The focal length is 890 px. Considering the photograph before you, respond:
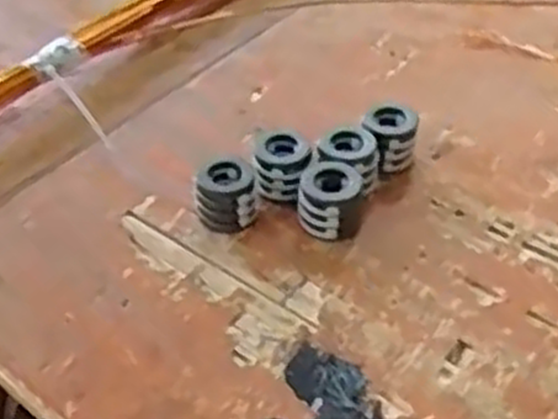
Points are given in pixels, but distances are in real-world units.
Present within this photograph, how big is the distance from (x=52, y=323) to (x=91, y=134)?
0.218m

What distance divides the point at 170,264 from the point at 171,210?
62mm

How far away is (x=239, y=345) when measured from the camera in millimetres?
621

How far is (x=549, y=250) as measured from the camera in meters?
0.694

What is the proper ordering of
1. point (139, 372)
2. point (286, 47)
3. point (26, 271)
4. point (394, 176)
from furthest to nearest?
point (286, 47)
point (394, 176)
point (26, 271)
point (139, 372)

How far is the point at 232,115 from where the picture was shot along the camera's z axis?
831 mm

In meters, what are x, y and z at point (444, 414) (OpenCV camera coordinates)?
(0.106, 0.132, 0.580)

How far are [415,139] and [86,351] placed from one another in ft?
1.114

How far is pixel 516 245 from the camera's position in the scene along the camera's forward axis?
0.697 metres

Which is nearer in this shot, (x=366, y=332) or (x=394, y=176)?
(x=366, y=332)

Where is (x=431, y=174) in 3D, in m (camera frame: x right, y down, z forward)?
(0.129, -0.030, 0.761)

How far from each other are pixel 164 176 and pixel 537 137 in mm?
330

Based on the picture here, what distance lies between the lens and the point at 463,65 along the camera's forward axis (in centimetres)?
89.6

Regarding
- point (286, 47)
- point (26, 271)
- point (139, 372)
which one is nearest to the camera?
point (139, 372)

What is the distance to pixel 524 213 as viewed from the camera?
724mm

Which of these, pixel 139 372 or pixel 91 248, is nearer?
pixel 139 372

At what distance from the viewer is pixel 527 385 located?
0.600 meters

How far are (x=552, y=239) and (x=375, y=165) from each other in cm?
14.8

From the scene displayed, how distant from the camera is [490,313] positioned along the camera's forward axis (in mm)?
646

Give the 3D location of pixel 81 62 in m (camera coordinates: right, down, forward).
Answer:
(-0.191, -0.143, 0.850)

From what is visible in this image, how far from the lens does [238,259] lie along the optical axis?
2.262ft

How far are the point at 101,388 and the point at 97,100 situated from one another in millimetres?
333

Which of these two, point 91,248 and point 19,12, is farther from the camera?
point 19,12
